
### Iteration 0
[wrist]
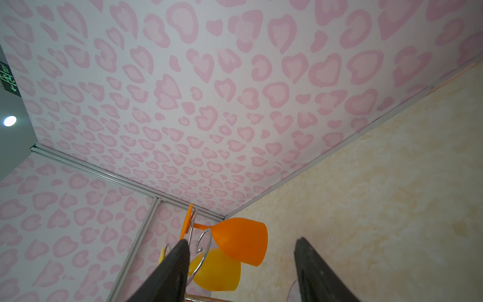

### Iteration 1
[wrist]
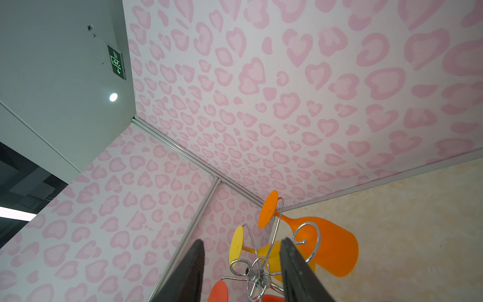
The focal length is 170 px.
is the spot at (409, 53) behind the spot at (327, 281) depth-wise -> No.
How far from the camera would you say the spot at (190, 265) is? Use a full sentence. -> From where the picture was taken, the spot at (190, 265) is about 73 mm away.
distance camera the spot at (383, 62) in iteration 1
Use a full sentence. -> Along the camera's viewing axis, the spot at (383, 62) in iteration 1 is 347 mm out.
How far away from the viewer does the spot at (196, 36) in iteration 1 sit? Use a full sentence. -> From the look of it, the spot at (196, 36) in iteration 1 is 488 mm from the camera.
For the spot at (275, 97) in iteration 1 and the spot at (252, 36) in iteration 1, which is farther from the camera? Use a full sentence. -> Comparing how far the spot at (275, 97) in iteration 1 and the spot at (252, 36) in iteration 1 are from the camera, the farther is the spot at (275, 97) in iteration 1.
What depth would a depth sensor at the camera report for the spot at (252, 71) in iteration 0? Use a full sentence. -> The image puts the spot at (252, 71) in iteration 0 at a depth of 419 mm.
